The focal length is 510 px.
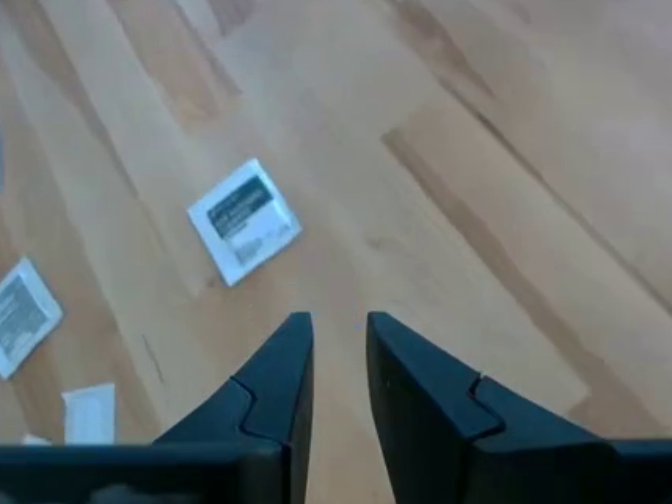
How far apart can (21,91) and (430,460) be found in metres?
0.404

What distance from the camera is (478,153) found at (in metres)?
0.256

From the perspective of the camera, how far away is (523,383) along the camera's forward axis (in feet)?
0.722

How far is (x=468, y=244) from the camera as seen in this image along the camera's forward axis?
0.800ft

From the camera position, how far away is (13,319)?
29.5cm

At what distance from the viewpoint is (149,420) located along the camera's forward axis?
0.256 metres

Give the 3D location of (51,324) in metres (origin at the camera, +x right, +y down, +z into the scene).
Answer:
(-0.168, 0.042, 0.288)

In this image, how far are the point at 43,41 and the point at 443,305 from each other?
35.2cm

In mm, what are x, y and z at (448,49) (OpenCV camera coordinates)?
(60, -109, 279)

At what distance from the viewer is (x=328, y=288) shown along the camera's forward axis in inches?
10.01

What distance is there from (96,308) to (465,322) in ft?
0.664

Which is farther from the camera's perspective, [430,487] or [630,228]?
[630,228]

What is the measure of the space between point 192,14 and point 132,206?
139mm

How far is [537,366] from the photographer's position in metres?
0.221

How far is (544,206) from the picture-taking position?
241 millimetres

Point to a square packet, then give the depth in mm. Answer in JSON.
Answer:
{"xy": [245, 222], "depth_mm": 276}

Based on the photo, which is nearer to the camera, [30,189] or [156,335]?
[156,335]

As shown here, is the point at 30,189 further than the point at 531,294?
Yes
